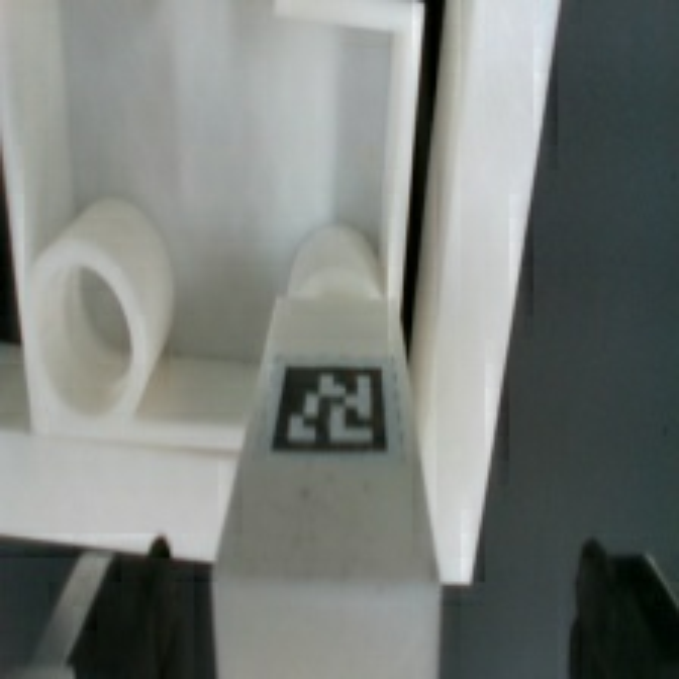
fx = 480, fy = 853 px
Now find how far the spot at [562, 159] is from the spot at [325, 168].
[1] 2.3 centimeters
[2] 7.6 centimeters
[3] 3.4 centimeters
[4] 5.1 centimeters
2

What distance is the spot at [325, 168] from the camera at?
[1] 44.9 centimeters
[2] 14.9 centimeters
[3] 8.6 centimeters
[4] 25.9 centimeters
2

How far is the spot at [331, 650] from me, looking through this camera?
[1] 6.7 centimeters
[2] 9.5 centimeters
1

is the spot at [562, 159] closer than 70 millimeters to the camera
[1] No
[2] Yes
1

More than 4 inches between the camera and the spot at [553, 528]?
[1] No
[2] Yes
2

